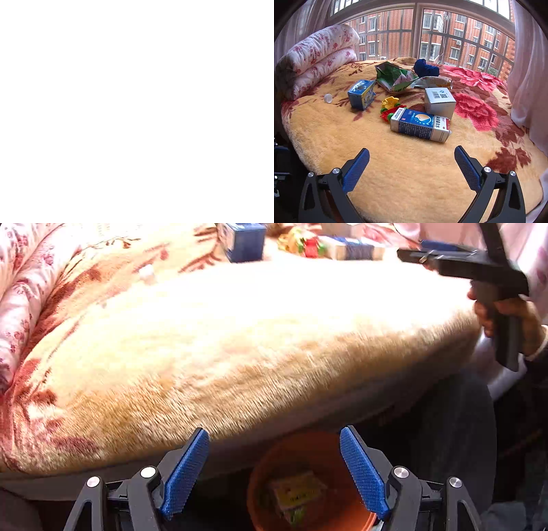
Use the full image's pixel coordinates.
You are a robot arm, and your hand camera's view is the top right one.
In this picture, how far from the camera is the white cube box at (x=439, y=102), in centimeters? The camera is 21.6 cm from the white cube box at (x=439, y=102).
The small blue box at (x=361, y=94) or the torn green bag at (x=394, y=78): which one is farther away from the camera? The torn green bag is deeper.
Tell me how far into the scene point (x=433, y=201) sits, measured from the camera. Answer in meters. It's roughly 0.108 m from the lens.
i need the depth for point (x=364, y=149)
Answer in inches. 4.0 in.
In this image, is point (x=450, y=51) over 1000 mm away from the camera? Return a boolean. False
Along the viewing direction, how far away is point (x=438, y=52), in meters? Point (x=438, y=52) sits about 0.606 m away.
